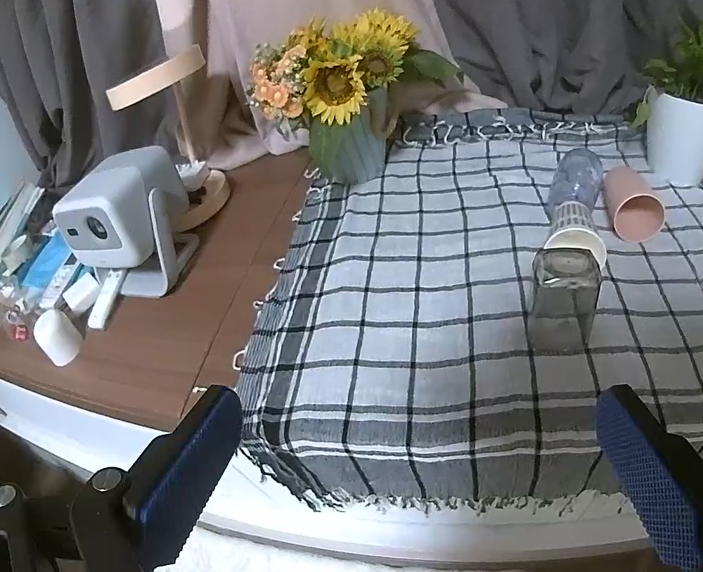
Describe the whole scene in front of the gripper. A wooden surface partly covered by a fringed cloth sits in front of draped curtains. On the left are a projector, a lamp-like wooden stand and assorted small items, with a vase of flowers at the back. On the right, several cups and clear containers lie on the cloth near a potted plant.
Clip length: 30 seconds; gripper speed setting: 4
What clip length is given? The clip length is 30 seconds.
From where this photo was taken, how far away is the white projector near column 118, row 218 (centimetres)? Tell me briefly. 50.0 cm from the camera.
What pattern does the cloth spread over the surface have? A plaid check pattern
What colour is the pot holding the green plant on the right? White
